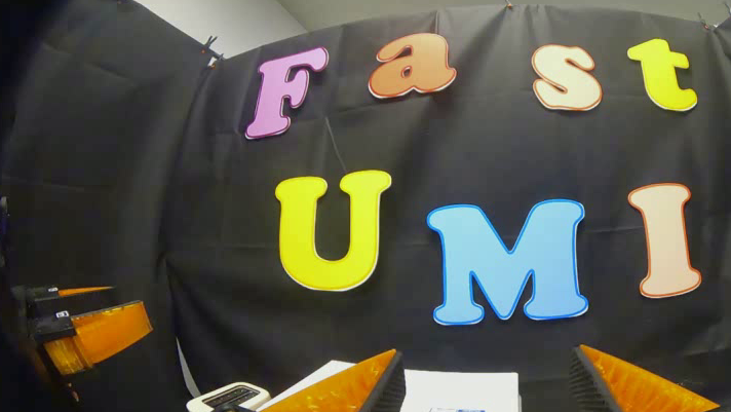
**From where this photo was taken, how far away is point (319, 396)? Measure in inches.**
4.2 inches

**Camera distance of point (265, 85)? Measure in inches.**
35.8 inches

**Farther one, point (313, 117) or point (716, 312)?**
Point (313, 117)

**distance camera point (254, 370)
Measure in inches.**
31.1 inches

**How far away does point (254, 68) sit from the point where this was shot? Measure in inches.**
37.1 inches

**What distance is point (226, 278) from the camera at? Measure in inches.**
33.6 inches

**Point (313, 117) is how far from point (226, 278)? Measure in inches.**
21.4 inches

